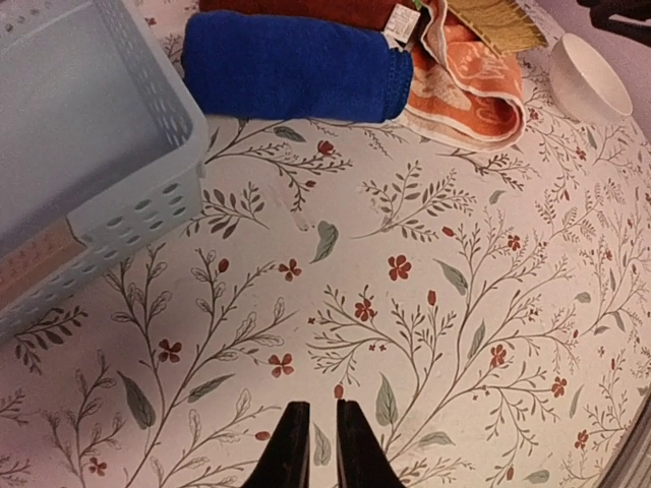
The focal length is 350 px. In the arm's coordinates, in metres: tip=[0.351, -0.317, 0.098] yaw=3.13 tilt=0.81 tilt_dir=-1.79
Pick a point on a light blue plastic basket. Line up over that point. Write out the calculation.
Light blue plastic basket: pixel (105, 131)
Spot straight below the gripper: (288, 388)
Error right in the image ≈ -0.134 m
Error up in the image ≈ 0.152 m
Image right, in the arm's axes = (cos(yaw), sin(yaw)) = (cos(3.13), sin(3.13)) = (-1.000, 0.012)
Image up, in the arm's axes = (-sin(yaw), cos(yaw)) = (-0.012, -1.000)
Move = error right × image right + error up × image up = -0.134 × (-1.000, 0.012) + 0.152 × (-0.012, -1.000) = (0.132, -0.154) m
Target = tip + move = (0.351, -0.317) + (0.132, -0.154) = (0.483, -0.471) m
Distance to move = √(0.132² + (-0.154)²) = 0.203 m
Lined up before the move (within 0.02 m)? 0.203 ≥ 0.02, so no
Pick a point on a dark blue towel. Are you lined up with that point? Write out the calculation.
Dark blue towel: pixel (254, 66)
Spot straight below the gripper: (288, 388)
Error right in the image ≈ -0.032 m
Error up in the image ≈ 0.176 m
Image right, in the arm's axes = (cos(yaw), sin(yaw)) = (cos(3.13), sin(3.13)) = (-1.000, 0.012)
Image up, in the arm's axes = (-sin(yaw), cos(yaw)) = (-0.012, -1.000)
Move = error right × image right + error up × image up = -0.032 × (-1.000, 0.012) + 0.176 × (-0.012, -1.000) = (0.030, -0.176) m
Target = tip + move = (0.351, -0.317) + (0.030, -0.176) = (0.381, -0.493) m
Distance to move = √(0.030² + (-0.176)²) = 0.179 m
Lined up (within 0.02 m)? 0.179 ≥ 0.02, so no
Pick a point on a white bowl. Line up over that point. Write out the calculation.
White bowl: pixel (588, 90)
Spot straight below the gripper: (288, 388)
Error right in the image ≈ 0.276 m
Error up in the image ≈ 0.243 m
Image right, in the arm's axes = (cos(yaw), sin(yaw)) = (cos(3.13), sin(3.13)) = (-1.000, 0.012)
Image up, in the arm's axes = (-sin(yaw), cos(yaw)) = (-0.012, -1.000)
Move = error right × image right + error up × image up = 0.276 × (-1.000, 0.012) + 0.243 × (-0.012, -1.000) = (-0.279, -0.240) m
Target = tip + move = (0.351, -0.317) + (-0.279, -0.240) = (0.072, -0.557) m
Distance to move = √((-0.279)² + (-0.240)²) = 0.368 m
Lined up before the move (within 0.02 m)? 0.368 ≥ 0.02, so no
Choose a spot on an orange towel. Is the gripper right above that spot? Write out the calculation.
Orange towel: pixel (464, 104)
Spot straight below the gripper: (288, 388)
Error right in the image ≈ 0.132 m
Error up in the image ≈ 0.206 m
Image right, in the arm's axes = (cos(yaw), sin(yaw)) = (cos(3.13), sin(3.13)) = (-1.000, 0.012)
Image up, in the arm's axes = (-sin(yaw), cos(yaw)) = (-0.012, -1.000)
Move = error right × image right + error up × image up = 0.132 × (-1.000, 0.012) + 0.206 × (-0.012, -1.000) = (-0.134, -0.204) m
Target = tip + move = (0.351, -0.317) + (-0.134, -0.204) = (0.217, -0.521) m
Distance to move = √((-0.134)² + (-0.204)²) = 0.244 m
Lined up (within 0.02 m)? 0.244 ≥ 0.02, so no
